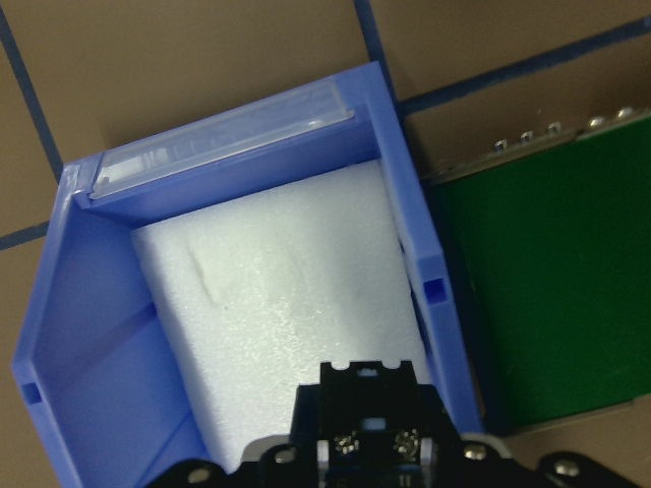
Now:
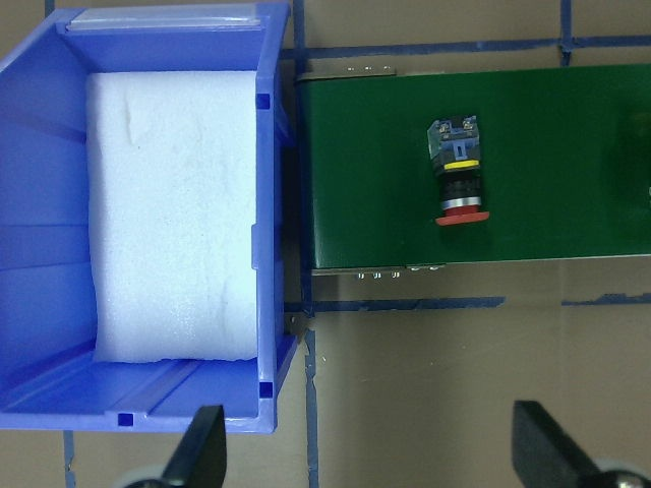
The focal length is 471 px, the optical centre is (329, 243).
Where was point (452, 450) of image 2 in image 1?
out of view
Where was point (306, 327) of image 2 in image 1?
hidden
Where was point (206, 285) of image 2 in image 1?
hidden
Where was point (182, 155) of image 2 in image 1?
[283, 302]
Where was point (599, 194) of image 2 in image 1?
out of view
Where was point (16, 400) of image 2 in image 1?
out of view
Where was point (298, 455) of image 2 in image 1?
out of view
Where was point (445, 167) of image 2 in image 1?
out of view
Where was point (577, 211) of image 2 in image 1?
out of view
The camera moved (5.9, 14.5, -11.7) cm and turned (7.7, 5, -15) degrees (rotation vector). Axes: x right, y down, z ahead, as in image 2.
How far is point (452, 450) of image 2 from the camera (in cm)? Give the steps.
In image 1: out of view, so can't triangulate
Estimated depth ≈ 44.4 cm
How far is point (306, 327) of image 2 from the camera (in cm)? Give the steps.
In image 1: hidden, so can't triangulate
Estimated depth ≈ 44.3 cm
